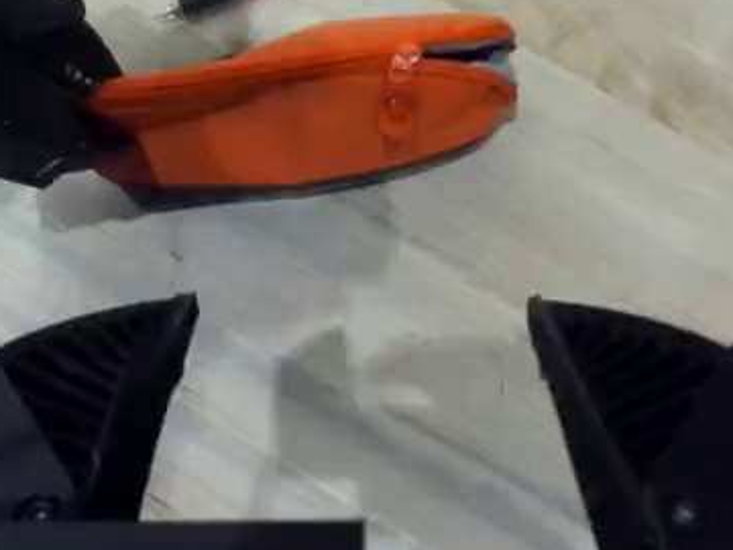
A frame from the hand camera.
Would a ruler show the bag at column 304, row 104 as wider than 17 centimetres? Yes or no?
No

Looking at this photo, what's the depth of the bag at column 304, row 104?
About 36.1 centimetres

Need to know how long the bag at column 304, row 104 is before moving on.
About 19.4 centimetres

